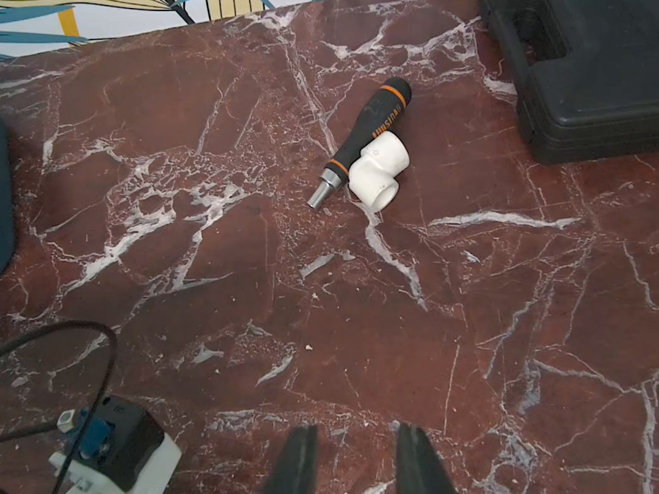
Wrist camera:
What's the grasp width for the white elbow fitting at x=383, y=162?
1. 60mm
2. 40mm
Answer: 1
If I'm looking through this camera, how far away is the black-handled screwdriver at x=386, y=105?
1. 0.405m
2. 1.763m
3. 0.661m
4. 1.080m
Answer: 1
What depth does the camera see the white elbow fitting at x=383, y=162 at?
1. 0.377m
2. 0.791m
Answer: 1
